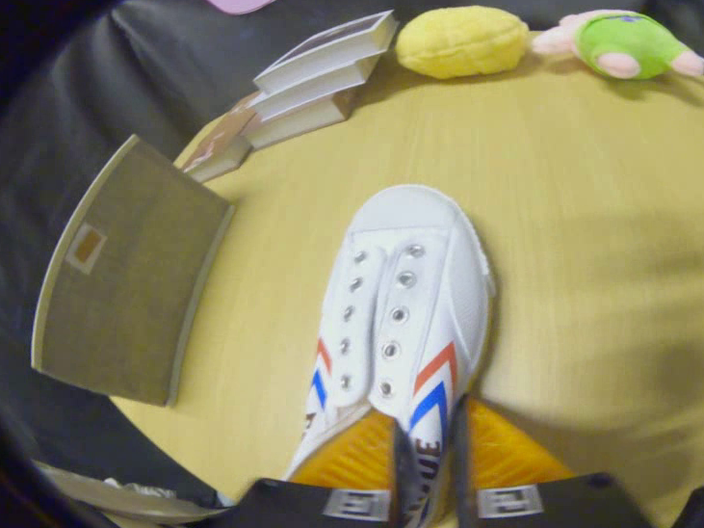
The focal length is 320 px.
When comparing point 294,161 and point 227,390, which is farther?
point 294,161

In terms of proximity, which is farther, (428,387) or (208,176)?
(208,176)

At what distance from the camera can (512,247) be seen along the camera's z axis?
0.190 m

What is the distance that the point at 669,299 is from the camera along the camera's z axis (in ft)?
0.381

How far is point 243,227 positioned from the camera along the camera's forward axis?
35.7 cm

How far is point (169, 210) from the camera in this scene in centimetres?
30.1

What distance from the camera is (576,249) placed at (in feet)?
0.542

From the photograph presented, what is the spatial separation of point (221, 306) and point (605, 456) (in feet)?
1.145

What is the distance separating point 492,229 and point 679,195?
16.2cm

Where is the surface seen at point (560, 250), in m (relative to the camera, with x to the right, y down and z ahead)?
(0.132, -0.013, 0.171)

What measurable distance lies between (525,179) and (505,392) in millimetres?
180

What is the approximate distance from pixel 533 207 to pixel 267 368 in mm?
251

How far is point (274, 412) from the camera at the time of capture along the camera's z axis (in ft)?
0.715

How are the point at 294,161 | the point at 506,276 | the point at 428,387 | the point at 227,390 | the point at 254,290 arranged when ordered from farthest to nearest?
the point at 294,161 > the point at 254,290 > the point at 227,390 > the point at 506,276 > the point at 428,387

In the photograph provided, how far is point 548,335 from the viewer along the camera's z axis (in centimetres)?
15.0

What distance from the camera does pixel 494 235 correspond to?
0.660 ft

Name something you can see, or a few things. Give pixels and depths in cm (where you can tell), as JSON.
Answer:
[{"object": "yellow plush", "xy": [463, 42]}, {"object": "white canvas shoe", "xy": [401, 313], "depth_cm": 14.6}, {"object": "wooden table", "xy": [627, 247], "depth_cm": 14.6}]

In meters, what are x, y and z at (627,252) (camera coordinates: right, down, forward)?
(0.171, -0.012, 0.144)
